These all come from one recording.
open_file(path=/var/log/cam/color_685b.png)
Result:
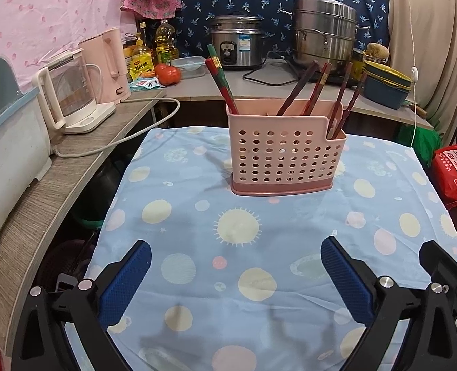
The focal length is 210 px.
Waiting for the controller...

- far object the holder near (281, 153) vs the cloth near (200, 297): The holder
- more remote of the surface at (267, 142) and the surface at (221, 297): The surface at (267, 142)
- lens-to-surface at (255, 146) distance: 11.4 inches
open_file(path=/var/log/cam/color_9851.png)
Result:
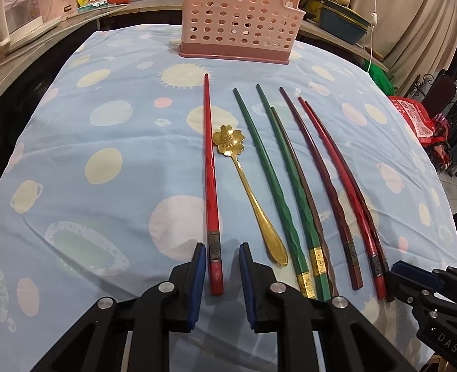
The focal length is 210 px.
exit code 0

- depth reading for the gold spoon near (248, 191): 6.0 inches
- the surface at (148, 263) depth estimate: 4.5 inches
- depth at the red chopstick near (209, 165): 6.2 inches
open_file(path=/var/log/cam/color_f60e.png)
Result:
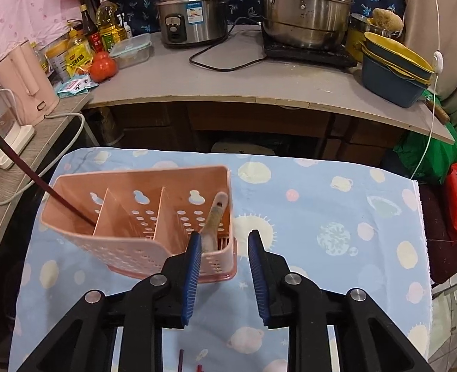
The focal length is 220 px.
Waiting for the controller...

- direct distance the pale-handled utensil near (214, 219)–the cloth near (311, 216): 6.4 inches
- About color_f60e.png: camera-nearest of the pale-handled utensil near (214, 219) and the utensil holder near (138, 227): The pale-handled utensil
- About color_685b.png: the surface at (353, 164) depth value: 15.4 inches
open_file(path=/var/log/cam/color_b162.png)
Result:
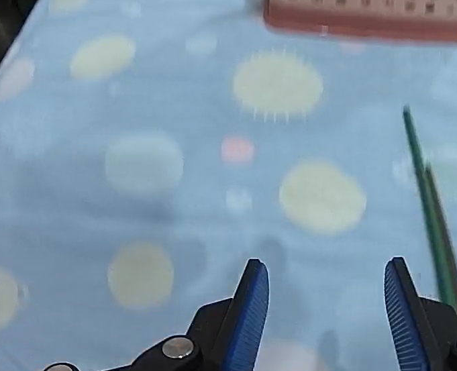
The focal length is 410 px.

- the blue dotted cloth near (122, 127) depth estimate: 10.2 inches
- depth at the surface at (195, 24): 12.6 inches
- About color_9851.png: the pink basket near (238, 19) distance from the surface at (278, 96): 5.3 inches
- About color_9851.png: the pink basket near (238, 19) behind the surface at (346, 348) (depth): 7.1 inches
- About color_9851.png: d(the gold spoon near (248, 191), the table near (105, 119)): 6.2 inches
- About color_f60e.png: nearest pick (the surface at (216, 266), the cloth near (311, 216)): The surface at (216, 266)
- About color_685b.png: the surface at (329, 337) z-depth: 7.0 inches
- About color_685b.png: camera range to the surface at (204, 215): 12.9 inches
